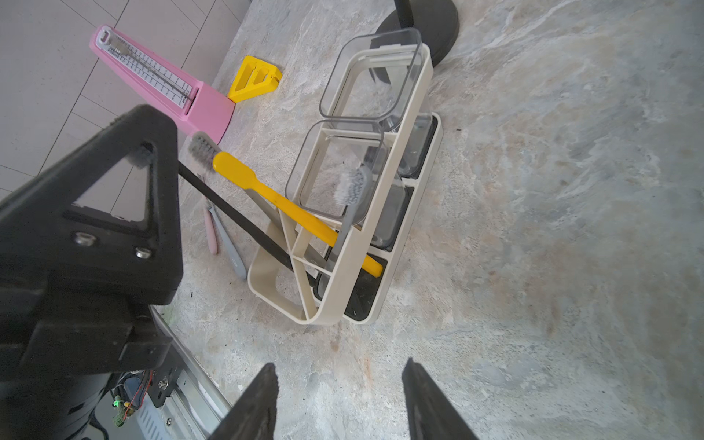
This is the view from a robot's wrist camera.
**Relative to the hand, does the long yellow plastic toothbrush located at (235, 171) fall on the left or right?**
Left

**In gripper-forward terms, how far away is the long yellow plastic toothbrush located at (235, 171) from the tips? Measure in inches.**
About 3.3 inches

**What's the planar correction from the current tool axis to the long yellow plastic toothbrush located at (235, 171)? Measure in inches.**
2.5 inches left; 2.1 inches up

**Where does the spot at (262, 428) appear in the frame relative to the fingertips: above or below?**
Below

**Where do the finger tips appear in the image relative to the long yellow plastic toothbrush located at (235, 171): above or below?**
Below

